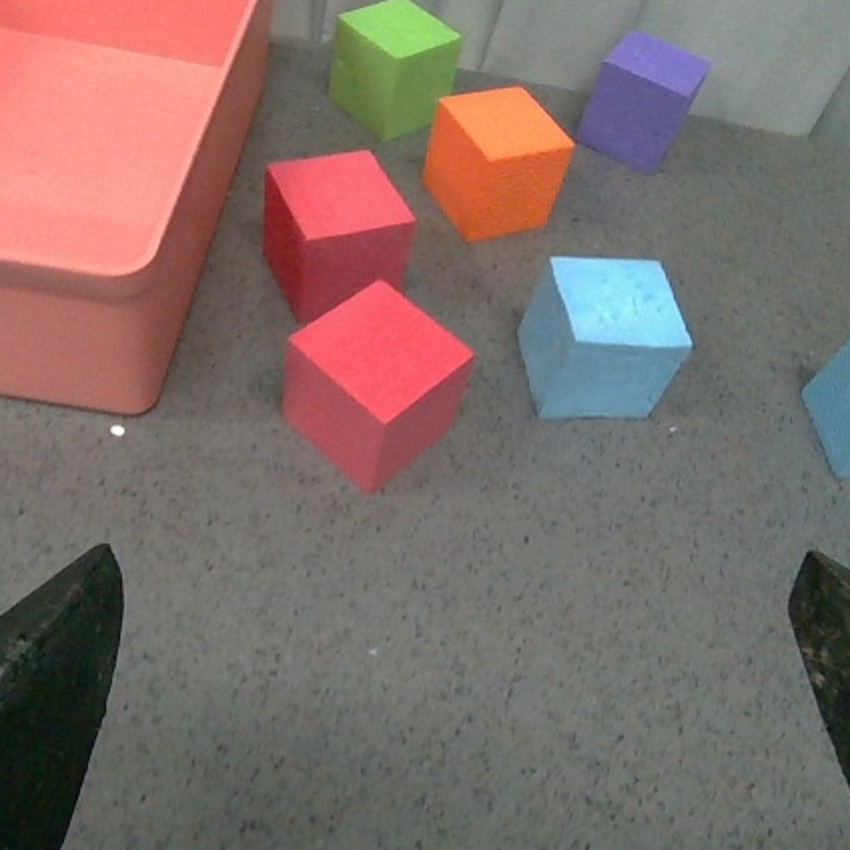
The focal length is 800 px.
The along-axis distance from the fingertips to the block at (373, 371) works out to 9 in.
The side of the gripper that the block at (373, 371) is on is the left.
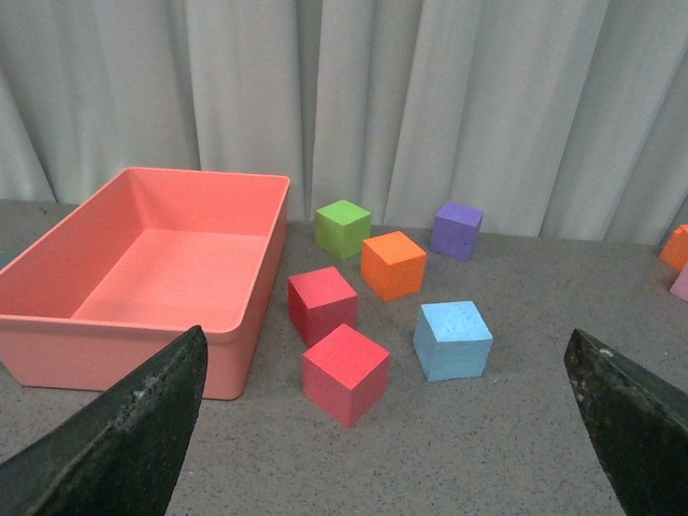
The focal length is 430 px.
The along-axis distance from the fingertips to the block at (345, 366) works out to 8 in.
